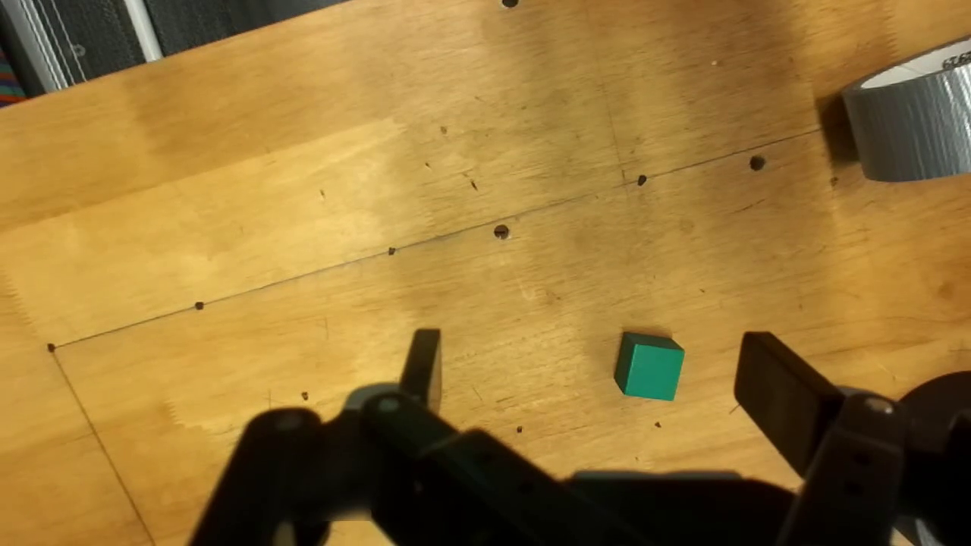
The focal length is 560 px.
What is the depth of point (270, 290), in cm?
35.1
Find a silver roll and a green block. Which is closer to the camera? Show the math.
Silver roll: pixel (908, 103), depth ≈ 26.7 cm
Green block: pixel (652, 355), depth ≈ 33.7 cm
Depths: 26.7 < 33.7
Answer: silver roll
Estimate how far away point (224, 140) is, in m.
0.33
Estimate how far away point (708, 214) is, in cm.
34.3
